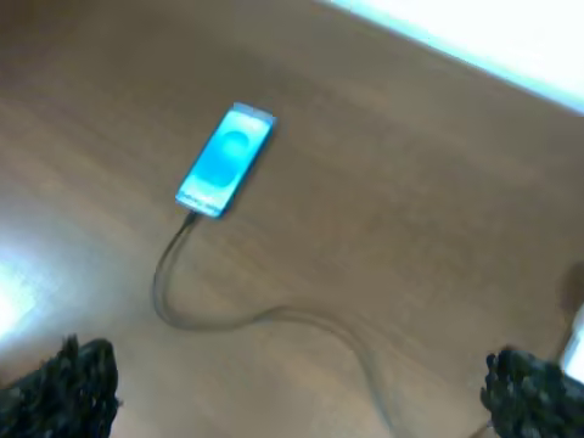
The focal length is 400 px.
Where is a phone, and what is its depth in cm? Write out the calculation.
Pixel: (234, 145)
Opposite edges: (195, 209), (255, 109)
Span in the image = √((255 - 195)² + (209 - 109)²) = 117 px
Actual span ≈ 17.2 cm
Depth = focal length × actual span / span in the image = 400 × 17.2 / 117 = 58.8 cm
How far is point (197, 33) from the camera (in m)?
0.65
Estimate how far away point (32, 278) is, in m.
0.52
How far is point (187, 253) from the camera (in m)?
0.52
